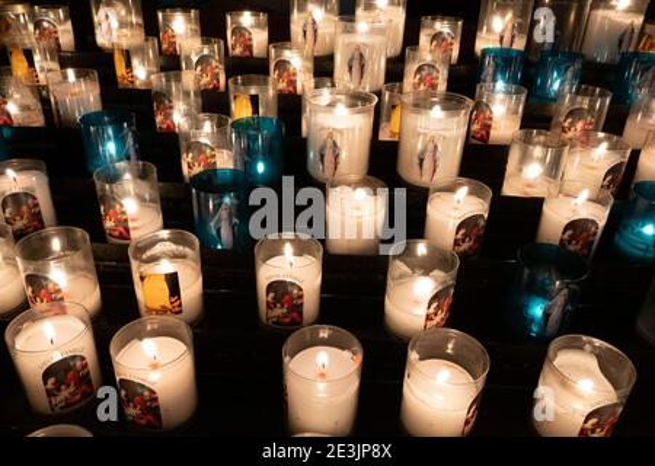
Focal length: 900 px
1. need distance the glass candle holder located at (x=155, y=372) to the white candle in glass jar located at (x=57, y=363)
2.6 inches
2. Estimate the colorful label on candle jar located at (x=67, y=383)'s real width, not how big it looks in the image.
1.4 inches
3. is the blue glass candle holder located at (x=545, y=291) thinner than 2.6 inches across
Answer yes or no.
yes
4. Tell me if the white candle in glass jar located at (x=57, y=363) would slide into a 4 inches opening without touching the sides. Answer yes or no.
yes
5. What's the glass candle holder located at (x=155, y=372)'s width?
2.0 inches
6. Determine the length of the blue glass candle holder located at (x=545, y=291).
2.7 inches
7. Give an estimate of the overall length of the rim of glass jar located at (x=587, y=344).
2.4 inches
